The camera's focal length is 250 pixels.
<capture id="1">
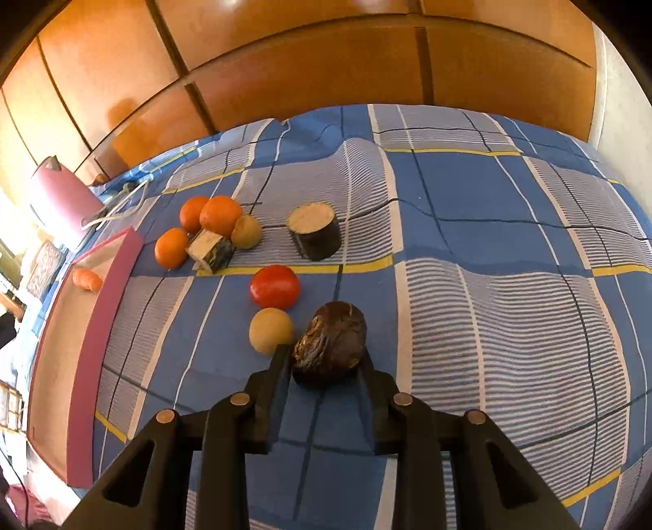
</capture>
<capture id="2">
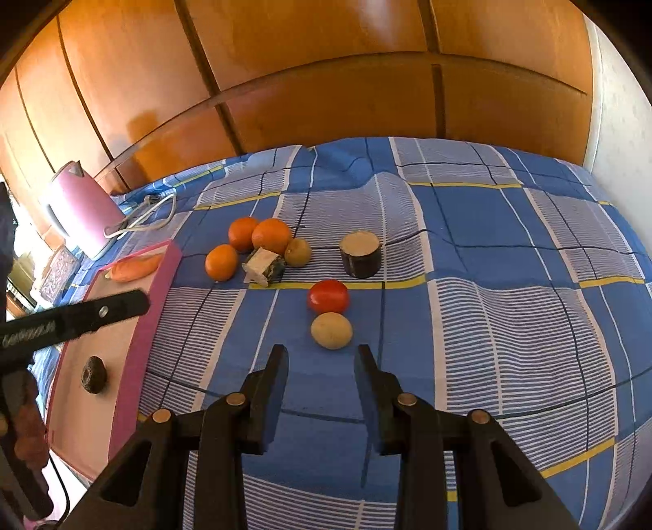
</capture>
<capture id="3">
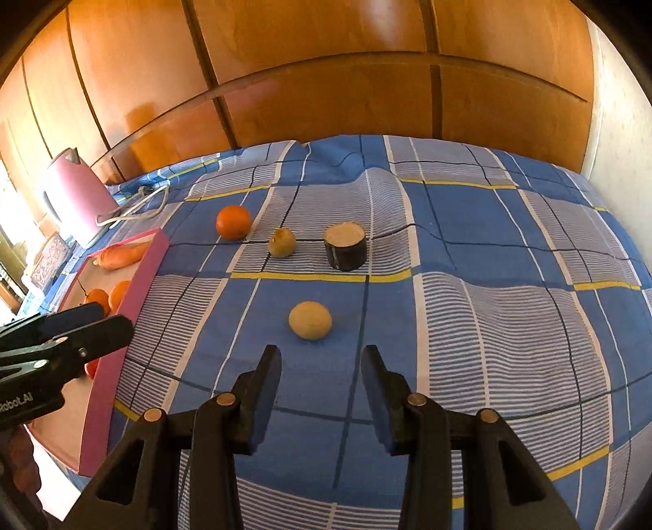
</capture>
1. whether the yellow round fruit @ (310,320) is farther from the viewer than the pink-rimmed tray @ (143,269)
nope
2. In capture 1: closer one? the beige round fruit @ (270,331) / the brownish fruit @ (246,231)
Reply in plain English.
It's the beige round fruit.
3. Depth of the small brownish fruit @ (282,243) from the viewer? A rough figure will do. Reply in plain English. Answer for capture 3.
The depth is 0.22 meters.
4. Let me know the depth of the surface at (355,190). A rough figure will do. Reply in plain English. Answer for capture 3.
0.28 meters from the camera.
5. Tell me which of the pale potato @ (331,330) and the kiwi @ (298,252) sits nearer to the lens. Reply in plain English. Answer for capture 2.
The pale potato.
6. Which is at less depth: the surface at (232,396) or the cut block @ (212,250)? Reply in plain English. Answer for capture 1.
That's the surface at (232,396).
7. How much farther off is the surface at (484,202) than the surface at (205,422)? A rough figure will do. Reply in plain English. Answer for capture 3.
Roughly 0.17 meters.
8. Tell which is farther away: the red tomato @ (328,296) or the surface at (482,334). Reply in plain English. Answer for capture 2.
My answer is the red tomato @ (328,296).
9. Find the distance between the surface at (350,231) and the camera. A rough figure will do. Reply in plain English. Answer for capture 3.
Estimated at 0.20 meters.
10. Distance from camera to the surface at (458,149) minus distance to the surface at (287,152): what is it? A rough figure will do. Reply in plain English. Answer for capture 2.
Close to -0.08 meters.
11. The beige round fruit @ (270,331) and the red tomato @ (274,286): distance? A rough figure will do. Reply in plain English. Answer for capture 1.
0.03 meters
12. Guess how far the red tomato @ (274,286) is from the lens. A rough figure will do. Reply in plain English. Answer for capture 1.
Estimated at 0.15 meters.
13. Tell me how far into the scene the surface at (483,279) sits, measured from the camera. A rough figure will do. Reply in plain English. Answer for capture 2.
About 0.18 meters from the camera.
